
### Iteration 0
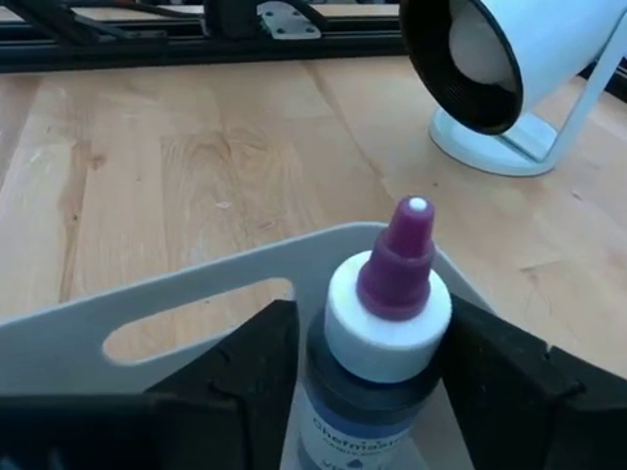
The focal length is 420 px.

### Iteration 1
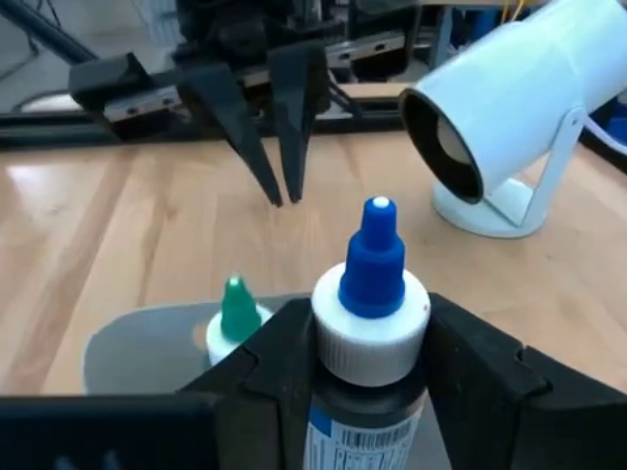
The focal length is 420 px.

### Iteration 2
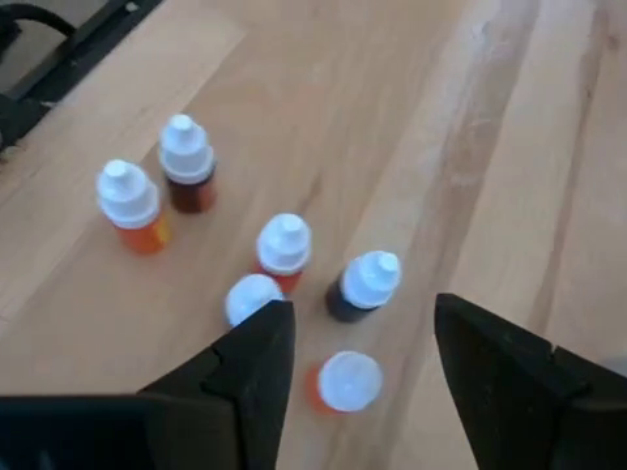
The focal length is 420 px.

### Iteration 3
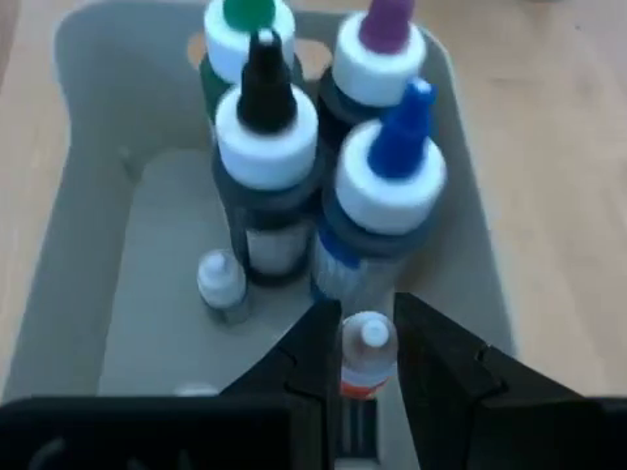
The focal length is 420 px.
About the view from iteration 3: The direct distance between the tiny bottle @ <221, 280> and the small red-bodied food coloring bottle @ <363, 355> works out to 7.2 cm.
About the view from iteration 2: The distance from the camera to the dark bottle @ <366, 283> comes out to 13.3 cm.
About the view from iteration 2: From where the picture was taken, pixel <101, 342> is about 14.9 cm away.
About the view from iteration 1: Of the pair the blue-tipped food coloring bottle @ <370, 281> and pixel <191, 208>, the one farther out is pixel <191, 208>.
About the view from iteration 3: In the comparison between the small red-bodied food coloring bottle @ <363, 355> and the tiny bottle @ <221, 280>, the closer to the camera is the small red-bodied food coloring bottle.
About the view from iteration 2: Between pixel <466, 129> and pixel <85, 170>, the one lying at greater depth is pixel <466, 129>.
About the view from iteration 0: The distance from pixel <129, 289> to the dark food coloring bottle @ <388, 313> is 7.1 cm.
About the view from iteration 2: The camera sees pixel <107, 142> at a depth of 17.9 cm.
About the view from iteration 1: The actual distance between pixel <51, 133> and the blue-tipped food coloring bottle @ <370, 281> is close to 51.7 cm.
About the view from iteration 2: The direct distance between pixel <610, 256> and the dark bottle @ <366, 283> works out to 14.6 cm.
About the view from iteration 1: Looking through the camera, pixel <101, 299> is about 30.6 cm away.
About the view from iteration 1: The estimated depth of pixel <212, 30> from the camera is 21.2 cm.
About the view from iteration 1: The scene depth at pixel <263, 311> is 16.0 cm.
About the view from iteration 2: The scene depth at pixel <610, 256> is 20.1 cm.
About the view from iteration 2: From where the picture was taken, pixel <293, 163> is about 19.1 cm away.
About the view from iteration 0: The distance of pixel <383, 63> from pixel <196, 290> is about 37.1 cm.
